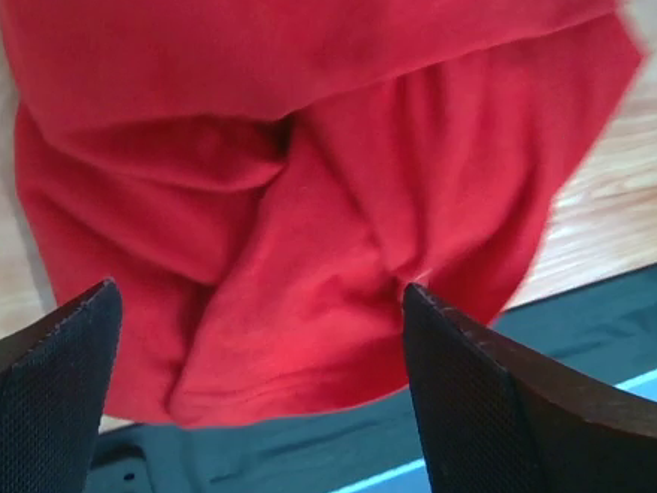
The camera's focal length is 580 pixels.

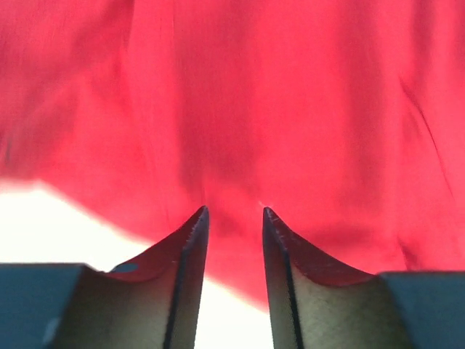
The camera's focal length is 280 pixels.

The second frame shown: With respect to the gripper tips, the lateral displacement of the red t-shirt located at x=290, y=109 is 1 inch right.
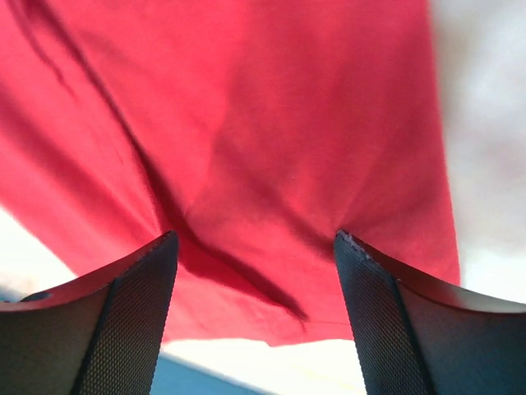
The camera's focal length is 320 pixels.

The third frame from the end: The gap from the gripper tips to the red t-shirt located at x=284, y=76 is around 3 inches.
